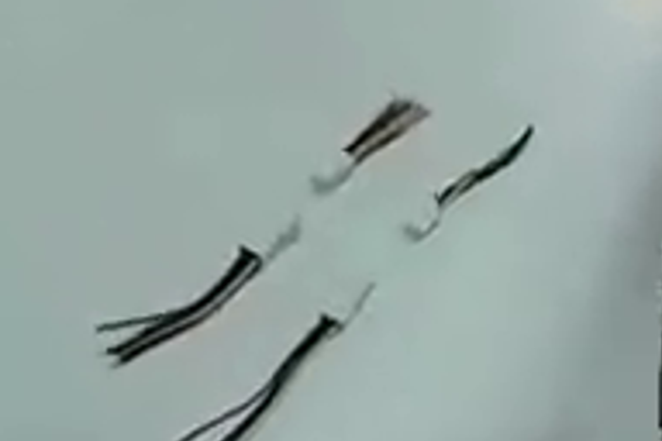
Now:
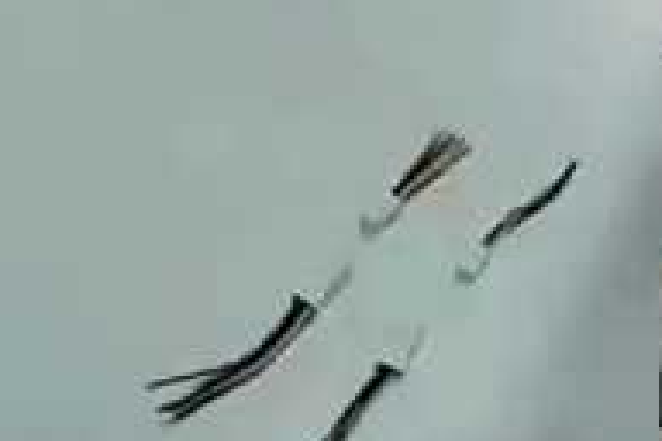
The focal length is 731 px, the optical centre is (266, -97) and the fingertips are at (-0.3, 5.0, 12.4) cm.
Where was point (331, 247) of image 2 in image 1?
[283, 203]
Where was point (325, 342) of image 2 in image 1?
[271, 293]
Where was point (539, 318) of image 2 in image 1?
[490, 279]
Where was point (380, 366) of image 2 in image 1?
[324, 318]
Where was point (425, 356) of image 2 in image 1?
[371, 310]
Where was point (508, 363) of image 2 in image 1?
[454, 320]
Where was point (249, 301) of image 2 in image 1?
[201, 253]
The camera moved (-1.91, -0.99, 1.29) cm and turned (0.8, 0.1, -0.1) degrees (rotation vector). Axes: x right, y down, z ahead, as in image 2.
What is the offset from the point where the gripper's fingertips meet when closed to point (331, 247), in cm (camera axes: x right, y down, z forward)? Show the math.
In image 1: (283, 203)
Lens distortion: too large to triangulate
Depth by eye ≈ 26.7 cm
Right of the camera ≈ 2.6 cm
Down from the camera ≈ 13.7 cm
Offset = (right, down, depth) - fingertips = (2.6, 13.7, 26.7) - (-0.3, 5.0, 12.4) = (2.9, 8.7, 14.3) cm
Would closing now pinch that exact spot? no
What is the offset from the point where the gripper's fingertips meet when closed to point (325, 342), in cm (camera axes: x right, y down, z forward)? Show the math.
In image 1: (271, 293)
Lens distortion: too large to triangulate
Depth by eye ≈ 22.5 cm
Right of the camera ≈ 2.1 cm
Down from the camera ≈ 15.6 cm
Offset = (right, down, depth) - fingertips = (2.1, 15.6, 22.5) - (-0.3, 5.0, 12.4) = (2.4, 10.6, 10.1) cm
Would closing now pinch that exact spot? no
